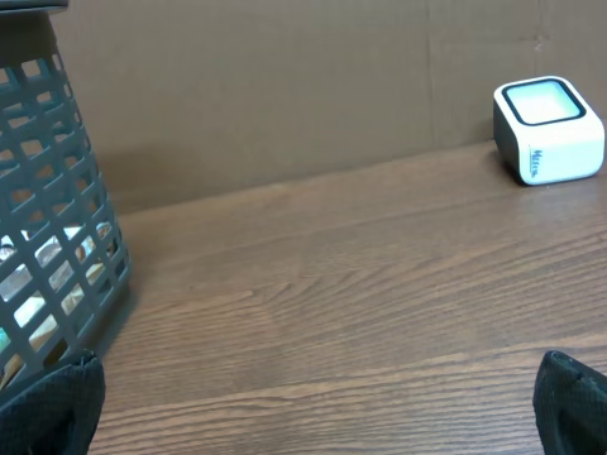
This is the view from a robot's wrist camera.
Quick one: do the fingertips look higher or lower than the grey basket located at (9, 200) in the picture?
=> The fingertips are lower in the picture.
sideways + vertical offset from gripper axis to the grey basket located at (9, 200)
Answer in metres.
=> It's 0.20m to the left and 0.03m down in the gripper's frame.
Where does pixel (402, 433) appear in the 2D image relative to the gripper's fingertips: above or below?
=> Pixel (402, 433) appears below the gripper's fingertips in the 2D image.
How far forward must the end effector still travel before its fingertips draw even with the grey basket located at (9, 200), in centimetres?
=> Close to 18cm.
